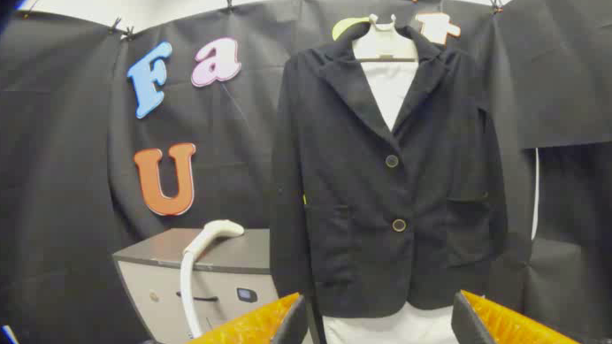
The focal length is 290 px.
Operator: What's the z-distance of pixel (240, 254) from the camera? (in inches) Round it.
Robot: 25 in
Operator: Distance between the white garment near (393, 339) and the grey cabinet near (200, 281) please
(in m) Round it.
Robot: 0.43 m
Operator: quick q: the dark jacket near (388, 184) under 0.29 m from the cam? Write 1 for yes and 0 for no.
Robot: 0
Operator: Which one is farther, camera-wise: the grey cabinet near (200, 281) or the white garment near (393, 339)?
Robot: the grey cabinet
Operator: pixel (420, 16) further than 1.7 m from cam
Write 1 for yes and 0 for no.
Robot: 0
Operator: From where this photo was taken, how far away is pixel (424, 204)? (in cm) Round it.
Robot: 47 cm
